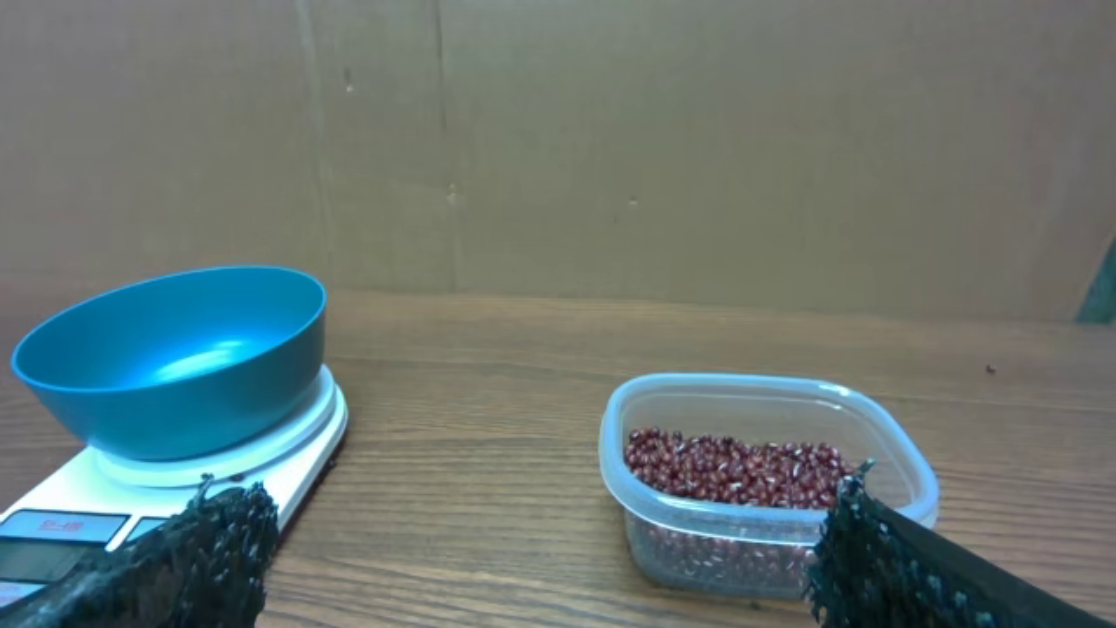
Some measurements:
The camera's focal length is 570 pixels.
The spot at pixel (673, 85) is 0.22 metres above the tabletop.
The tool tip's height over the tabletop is 0.19 metres.
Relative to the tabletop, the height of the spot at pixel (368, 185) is 0.12 metres.
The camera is 0.26 metres above the tabletop.
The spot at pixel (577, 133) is 0.18 metres above the tabletop.
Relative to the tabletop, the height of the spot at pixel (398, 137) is 0.17 metres.
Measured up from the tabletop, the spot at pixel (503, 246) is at 0.06 metres.
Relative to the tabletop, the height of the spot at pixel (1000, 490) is 0.00 metres.
